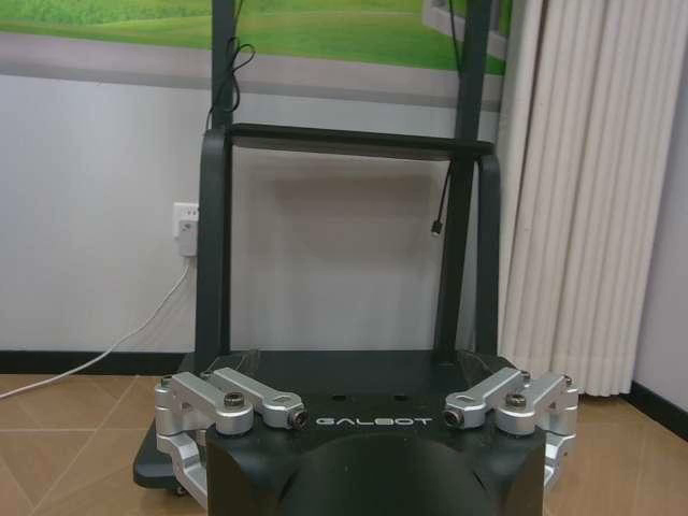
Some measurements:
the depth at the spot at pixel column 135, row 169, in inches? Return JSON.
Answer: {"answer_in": 37.9}
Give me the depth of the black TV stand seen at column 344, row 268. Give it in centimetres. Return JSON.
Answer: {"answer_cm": 106.0}
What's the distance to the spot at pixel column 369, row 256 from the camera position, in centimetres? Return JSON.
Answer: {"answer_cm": 106.0}
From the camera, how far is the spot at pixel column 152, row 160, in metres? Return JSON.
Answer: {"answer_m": 0.962}
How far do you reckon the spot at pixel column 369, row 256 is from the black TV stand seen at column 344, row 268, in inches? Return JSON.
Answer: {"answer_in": 2.7}
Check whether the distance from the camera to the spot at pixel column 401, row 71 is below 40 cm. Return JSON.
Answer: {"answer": false}
